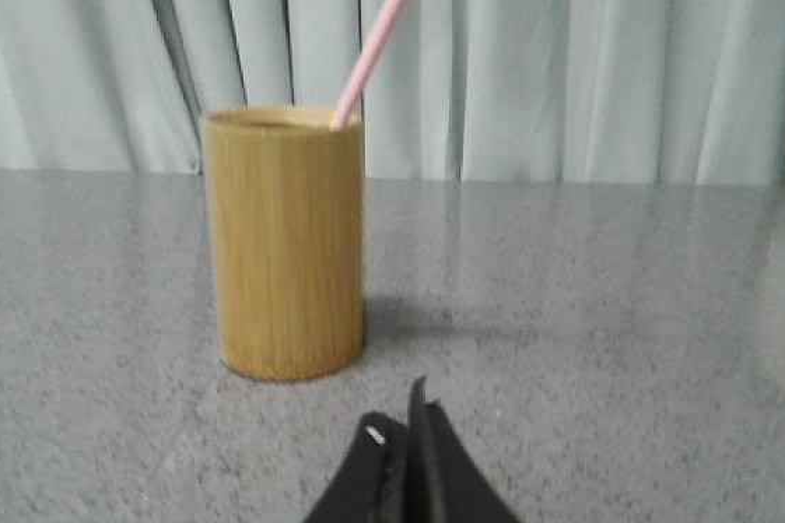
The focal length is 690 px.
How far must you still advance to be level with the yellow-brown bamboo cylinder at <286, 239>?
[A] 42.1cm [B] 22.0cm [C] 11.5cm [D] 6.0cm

B

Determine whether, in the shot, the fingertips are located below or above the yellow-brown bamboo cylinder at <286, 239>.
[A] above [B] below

B

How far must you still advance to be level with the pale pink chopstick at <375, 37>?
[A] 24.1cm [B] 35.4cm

A

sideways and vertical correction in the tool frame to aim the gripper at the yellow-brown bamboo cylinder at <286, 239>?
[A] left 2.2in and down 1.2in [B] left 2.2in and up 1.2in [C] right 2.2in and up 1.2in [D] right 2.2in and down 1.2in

A

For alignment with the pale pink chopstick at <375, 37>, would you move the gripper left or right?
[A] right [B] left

B

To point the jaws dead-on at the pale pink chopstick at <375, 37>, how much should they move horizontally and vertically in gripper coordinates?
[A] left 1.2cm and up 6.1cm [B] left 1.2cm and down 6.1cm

A

